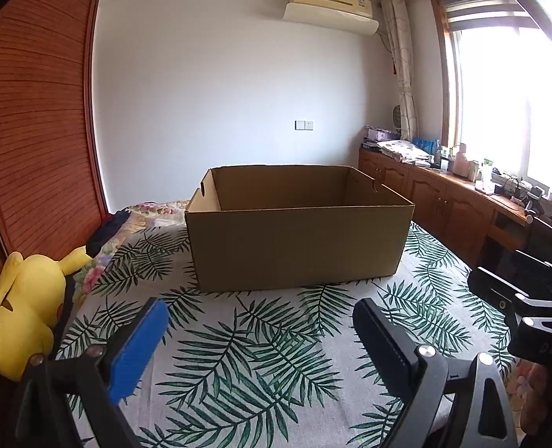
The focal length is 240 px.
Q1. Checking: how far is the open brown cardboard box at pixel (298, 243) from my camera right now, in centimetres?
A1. About 28.7 centimetres from the camera.

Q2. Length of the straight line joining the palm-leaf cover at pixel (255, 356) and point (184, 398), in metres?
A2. Approximately 0.087 metres.

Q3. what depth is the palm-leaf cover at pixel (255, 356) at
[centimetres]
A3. Its depth is about 22.1 centimetres.

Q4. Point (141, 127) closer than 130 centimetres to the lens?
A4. no

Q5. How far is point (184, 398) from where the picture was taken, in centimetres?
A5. Approximately 16.6 centimetres.

